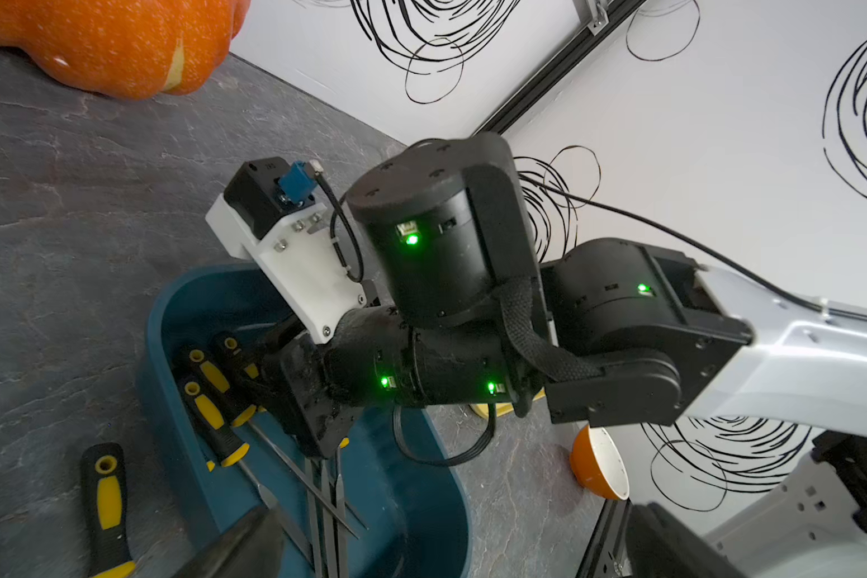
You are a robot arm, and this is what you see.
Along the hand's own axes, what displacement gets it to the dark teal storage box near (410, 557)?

3.4 centimetres left; 21.5 centimetres down; 12.2 centimetres forward

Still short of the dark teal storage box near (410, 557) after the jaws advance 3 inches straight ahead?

Yes

